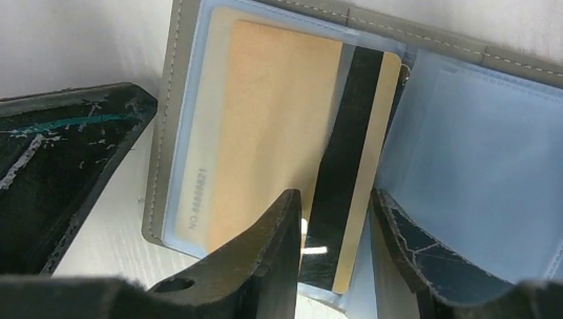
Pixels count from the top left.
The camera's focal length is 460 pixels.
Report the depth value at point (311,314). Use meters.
0.175 m
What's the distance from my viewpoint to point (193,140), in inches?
6.5 in
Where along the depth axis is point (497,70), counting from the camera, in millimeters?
132 mm
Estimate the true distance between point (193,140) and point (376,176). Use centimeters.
6.6 cm
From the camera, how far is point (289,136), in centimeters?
15.2 cm
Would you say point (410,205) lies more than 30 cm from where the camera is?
no
